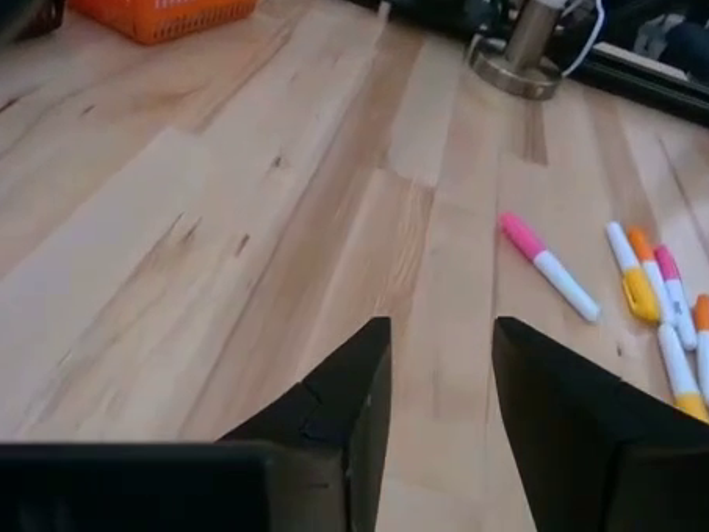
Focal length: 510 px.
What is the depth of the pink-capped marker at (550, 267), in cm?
32.0
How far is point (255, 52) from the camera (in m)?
0.417
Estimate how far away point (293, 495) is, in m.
0.039
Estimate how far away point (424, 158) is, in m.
0.371
